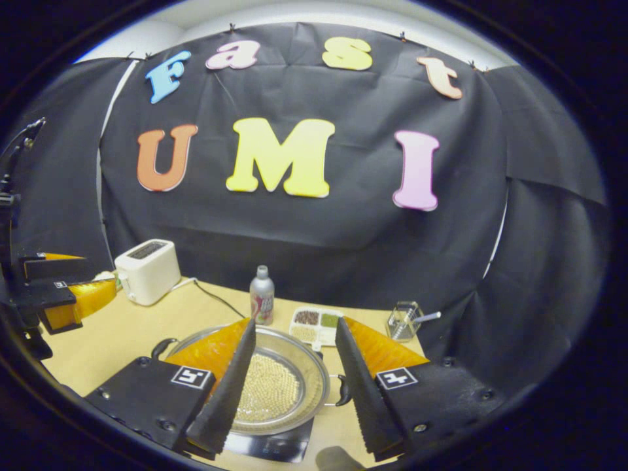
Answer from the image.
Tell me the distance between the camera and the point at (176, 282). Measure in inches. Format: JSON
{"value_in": 25.0}

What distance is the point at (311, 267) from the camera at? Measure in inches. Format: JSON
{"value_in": 29.1}

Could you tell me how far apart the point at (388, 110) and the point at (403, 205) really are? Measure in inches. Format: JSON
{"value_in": 15.0}

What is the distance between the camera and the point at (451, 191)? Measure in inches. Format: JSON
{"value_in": 23.7}

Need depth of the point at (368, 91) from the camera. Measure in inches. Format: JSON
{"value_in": 22.1}

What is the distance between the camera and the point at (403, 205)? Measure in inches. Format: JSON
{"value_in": 25.1}

